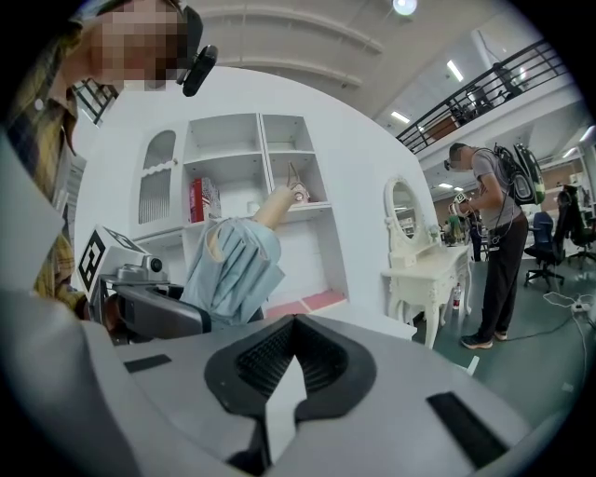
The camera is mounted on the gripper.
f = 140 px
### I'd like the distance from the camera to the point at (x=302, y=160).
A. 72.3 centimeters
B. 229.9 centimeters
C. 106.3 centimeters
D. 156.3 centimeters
A

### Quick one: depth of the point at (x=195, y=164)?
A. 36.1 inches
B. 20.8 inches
B

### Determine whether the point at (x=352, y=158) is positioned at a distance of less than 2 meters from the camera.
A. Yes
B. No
A

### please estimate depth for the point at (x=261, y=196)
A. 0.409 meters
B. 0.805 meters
B

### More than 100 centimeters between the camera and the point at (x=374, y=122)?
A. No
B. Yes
B

